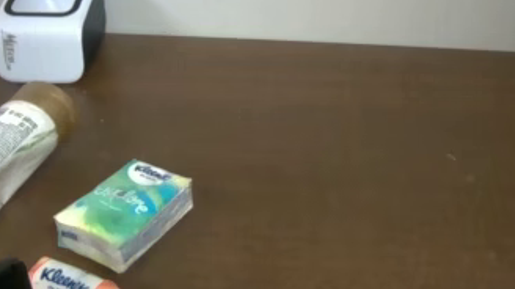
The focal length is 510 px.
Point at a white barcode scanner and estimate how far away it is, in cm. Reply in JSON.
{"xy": [47, 27], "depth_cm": 48.8}
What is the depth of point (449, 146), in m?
0.441
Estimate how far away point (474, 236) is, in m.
0.345
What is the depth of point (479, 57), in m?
0.611
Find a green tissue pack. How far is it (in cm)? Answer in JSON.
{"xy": [110, 226], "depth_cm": 30.4}
